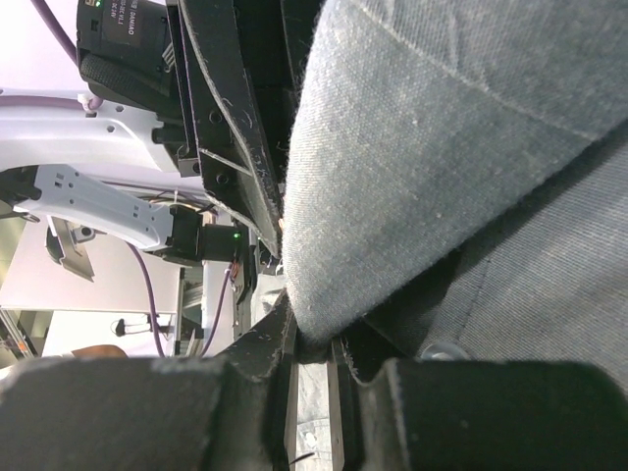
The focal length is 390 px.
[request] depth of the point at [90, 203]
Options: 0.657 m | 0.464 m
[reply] 0.464 m
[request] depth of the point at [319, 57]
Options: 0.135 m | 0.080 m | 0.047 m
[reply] 0.080 m
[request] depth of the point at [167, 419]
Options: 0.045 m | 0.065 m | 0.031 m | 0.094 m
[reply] 0.031 m
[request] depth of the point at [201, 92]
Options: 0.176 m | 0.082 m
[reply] 0.176 m
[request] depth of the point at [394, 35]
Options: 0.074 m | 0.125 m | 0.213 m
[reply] 0.074 m
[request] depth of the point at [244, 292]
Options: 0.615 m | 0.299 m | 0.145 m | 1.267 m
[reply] 0.615 m
